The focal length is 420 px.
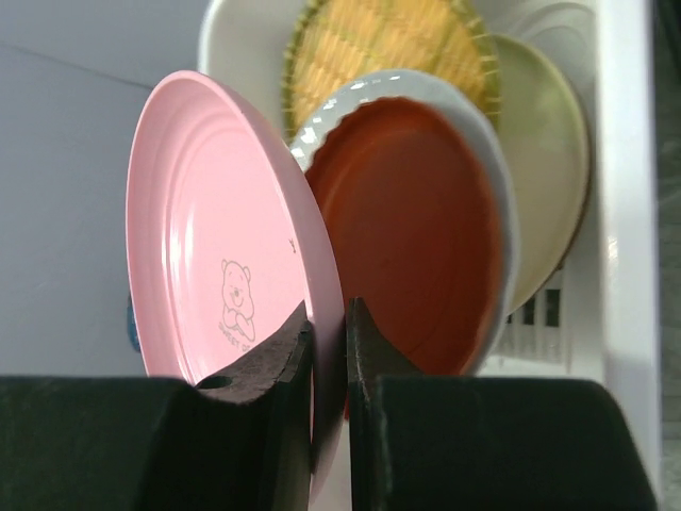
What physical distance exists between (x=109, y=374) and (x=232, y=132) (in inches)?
29.88

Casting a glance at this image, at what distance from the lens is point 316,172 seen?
27.8cm

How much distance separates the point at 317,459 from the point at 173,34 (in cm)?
68.3

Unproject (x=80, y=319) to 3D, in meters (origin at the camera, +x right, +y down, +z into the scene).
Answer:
(-0.472, 0.117, 0.729)

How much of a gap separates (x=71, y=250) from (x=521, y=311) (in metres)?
0.74

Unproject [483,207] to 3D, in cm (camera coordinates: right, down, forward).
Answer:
(5.7, -2.0, 17.6)

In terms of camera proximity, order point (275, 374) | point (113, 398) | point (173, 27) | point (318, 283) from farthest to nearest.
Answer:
point (173, 27), point (318, 283), point (275, 374), point (113, 398)

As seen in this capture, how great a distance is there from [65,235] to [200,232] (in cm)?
63.3

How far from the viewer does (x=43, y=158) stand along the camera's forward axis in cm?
68.5

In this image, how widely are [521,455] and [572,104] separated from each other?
247mm

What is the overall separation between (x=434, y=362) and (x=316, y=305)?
0.344 feet

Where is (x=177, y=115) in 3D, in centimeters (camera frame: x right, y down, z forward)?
(-8.0, -6.4, 19.3)

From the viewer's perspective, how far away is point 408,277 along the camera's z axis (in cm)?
22.0

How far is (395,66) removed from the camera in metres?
0.27

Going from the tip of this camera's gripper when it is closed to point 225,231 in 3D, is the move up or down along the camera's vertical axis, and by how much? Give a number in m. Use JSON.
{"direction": "up", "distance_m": 0.029}

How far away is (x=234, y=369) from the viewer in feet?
0.27

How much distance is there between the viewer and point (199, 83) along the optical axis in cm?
15.7

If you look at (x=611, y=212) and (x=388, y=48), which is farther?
(x=388, y=48)

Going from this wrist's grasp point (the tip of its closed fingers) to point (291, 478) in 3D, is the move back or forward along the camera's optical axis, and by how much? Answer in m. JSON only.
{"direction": "back", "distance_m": 0.082}

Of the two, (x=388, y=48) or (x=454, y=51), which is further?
(x=388, y=48)

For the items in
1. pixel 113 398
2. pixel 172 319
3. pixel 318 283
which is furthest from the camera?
pixel 172 319

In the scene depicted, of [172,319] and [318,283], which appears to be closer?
[318,283]

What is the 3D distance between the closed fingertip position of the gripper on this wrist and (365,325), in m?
0.04

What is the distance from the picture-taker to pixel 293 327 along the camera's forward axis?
0.11 metres

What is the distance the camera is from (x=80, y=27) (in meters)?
0.60

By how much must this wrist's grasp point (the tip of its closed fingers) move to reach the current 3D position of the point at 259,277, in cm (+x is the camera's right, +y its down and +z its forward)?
(-3.3, -0.8, 3.2)

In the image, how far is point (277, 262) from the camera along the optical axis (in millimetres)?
167
